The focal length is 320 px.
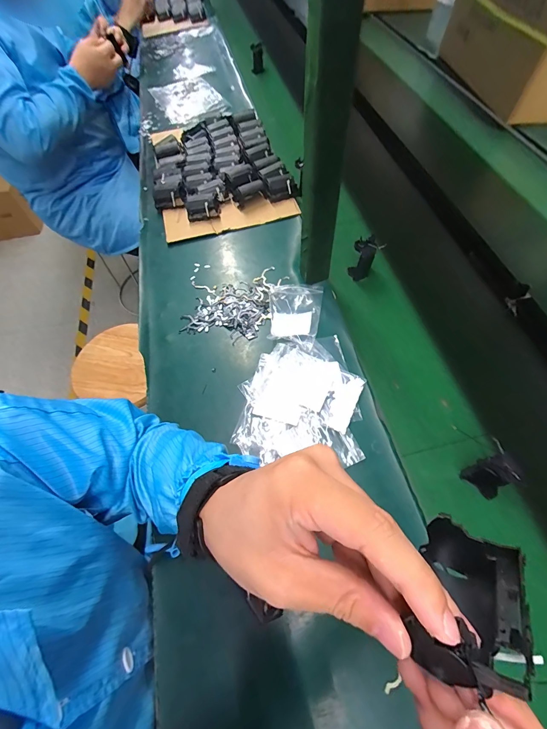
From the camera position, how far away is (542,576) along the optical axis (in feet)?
1.20

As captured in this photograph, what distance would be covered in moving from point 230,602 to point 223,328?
39.4cm

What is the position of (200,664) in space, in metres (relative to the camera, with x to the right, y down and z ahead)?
(-0.080, 0.329, 0.355)

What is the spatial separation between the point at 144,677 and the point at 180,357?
1.317 ft

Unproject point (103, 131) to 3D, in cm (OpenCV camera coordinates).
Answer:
(-52.5, -71.9, 99.9)

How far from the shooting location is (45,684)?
199mm

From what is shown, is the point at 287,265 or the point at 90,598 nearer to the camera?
the point at 90,598

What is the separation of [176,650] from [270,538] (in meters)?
0.32

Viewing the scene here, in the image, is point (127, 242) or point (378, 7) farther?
point (378, 7)

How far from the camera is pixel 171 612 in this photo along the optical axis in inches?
14.87

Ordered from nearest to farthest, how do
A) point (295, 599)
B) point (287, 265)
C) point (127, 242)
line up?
point (295, 599) → point (287, 265) → point (127, 242)

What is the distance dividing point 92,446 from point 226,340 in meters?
0.29

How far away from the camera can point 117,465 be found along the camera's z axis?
0.33 meters

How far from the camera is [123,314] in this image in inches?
64.57

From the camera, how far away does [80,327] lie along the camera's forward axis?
1542 millimetres

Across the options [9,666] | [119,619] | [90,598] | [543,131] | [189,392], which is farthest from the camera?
[543,131]

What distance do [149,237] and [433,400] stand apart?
0.65 metres

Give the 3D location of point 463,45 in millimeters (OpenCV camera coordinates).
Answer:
(582, -979, 993)

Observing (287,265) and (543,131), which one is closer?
(287,265)

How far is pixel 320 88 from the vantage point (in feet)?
1.12

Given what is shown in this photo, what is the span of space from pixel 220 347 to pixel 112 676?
1.335 ft

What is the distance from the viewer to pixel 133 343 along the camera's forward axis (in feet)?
3.08

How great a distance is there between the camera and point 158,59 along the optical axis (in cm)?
117.2
